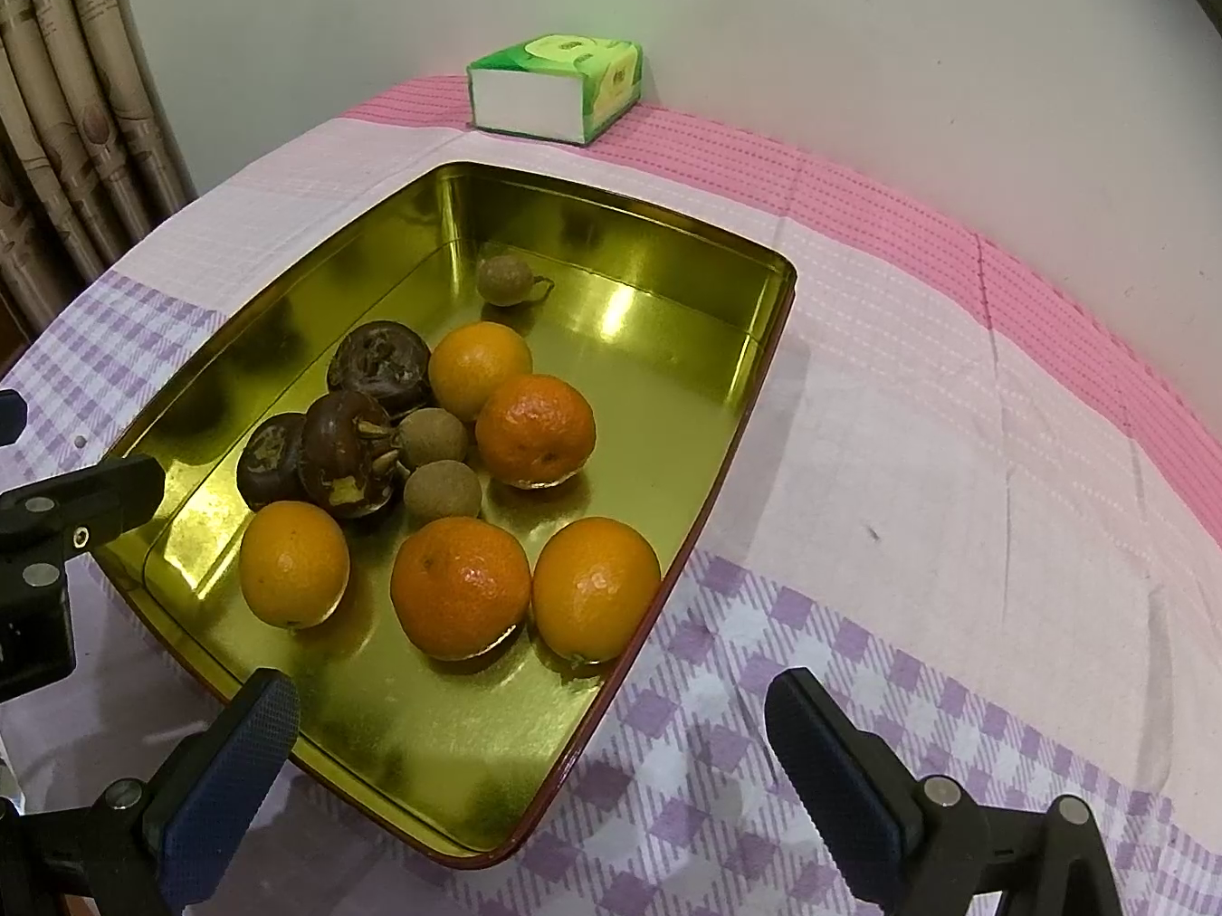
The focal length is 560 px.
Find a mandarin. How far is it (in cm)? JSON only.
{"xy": [463, 574], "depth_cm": 14.2}
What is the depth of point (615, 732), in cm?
15.2
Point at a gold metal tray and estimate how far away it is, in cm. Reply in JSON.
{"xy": [663, 316], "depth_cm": 23.5}
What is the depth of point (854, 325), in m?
0.237
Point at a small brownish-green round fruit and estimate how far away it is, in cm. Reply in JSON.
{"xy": [443, 488], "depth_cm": 17.3}
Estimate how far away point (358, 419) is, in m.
0.166
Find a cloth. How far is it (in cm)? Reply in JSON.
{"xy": [970, 516], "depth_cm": 18.3}
